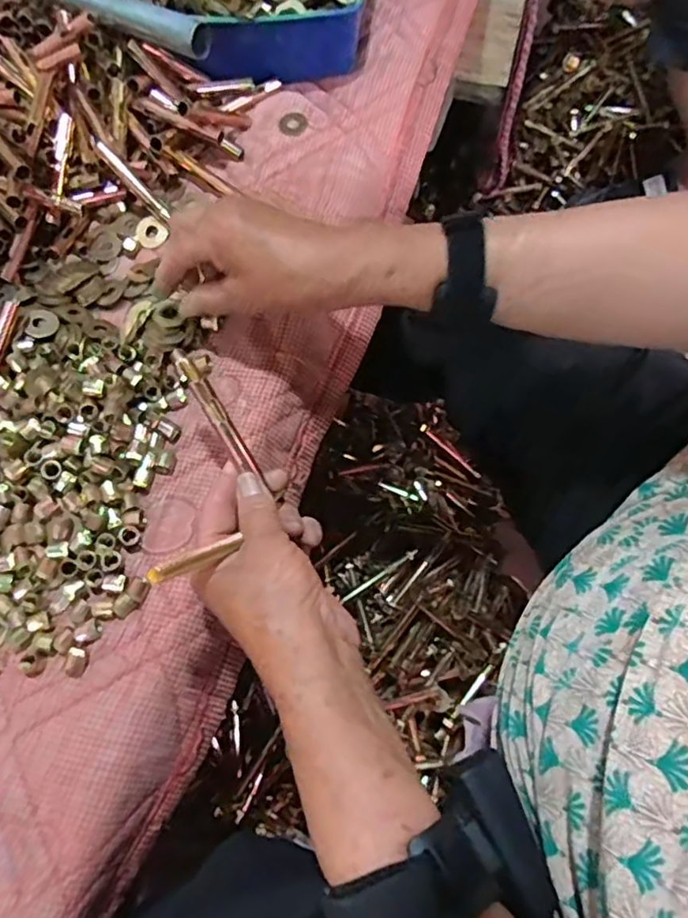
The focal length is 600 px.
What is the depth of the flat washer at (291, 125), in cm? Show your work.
Opposite edges: (278, 123), (308, 123)
Actual size ≈ 2.7 cm
Apparent size = 308 − 278 = 30 px
Distance = focal length × actual size / apparent size = 600 × 2.7 / 30 = 54.0 cm
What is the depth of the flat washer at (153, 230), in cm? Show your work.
Opposite edges: (138, 222), (163, 243)
Actual size ≈ 2.6 cm
Apparent size = √((163 − 138)² + (243 − 222)²) = 33 px
Distance = focal length × actual size / apparent size = 600 × 2.6 / 33 = 47.3 cm
